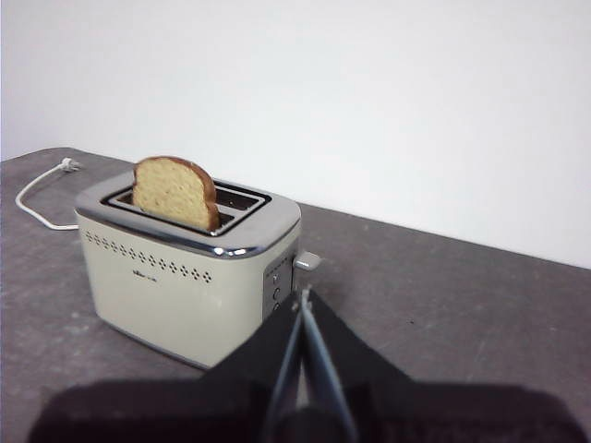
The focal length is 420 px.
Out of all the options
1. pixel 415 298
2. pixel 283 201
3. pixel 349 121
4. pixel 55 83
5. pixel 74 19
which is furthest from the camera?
pixel 55 83

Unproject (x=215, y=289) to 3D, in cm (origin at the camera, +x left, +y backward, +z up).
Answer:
(8.6, -40.8, -6.8)

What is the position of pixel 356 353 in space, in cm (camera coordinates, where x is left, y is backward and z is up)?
(-1.2, -9.0, -2.9)

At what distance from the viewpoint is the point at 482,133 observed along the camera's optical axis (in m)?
0.711

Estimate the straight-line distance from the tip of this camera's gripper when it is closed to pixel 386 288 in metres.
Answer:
0.546

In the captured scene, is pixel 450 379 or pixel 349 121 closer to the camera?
pixel 450 379

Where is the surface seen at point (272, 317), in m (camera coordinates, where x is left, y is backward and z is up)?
(0.008, -0.107, -0.025)

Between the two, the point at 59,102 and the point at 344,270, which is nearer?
the point at 344,270

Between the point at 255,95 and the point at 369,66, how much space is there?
0.780 feet

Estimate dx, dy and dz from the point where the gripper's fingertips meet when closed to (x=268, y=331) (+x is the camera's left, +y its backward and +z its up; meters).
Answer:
(0.009, 0.024, 0.003)

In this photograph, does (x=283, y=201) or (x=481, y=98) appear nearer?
(x=283, y=201)

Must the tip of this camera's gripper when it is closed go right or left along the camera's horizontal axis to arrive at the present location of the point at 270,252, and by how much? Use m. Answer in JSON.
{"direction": "left", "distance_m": 0.034}

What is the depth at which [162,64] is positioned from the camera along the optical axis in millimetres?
885

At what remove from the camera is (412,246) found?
0.765 metres

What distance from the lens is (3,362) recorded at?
476 mm

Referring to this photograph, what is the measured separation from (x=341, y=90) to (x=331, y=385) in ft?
2.428

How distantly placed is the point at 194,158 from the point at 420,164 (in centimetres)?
50.6

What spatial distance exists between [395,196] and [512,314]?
0.992 feet

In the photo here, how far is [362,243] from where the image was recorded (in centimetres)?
76.5

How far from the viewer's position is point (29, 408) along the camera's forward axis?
16.81 inches

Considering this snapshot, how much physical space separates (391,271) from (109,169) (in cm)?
71.4

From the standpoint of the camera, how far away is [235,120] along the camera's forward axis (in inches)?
34.57

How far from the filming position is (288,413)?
0.100 metres

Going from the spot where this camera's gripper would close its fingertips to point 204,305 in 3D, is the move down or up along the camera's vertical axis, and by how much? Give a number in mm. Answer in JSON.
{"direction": "down", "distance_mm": 56}

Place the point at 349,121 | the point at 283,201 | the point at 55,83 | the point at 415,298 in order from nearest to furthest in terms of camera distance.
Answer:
1. the point at 283,201
2. the point at 415,298
3. the point at 349,121
4. the point at 55,83

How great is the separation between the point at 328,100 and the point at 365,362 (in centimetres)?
74.7

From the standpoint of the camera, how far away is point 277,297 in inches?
18.18
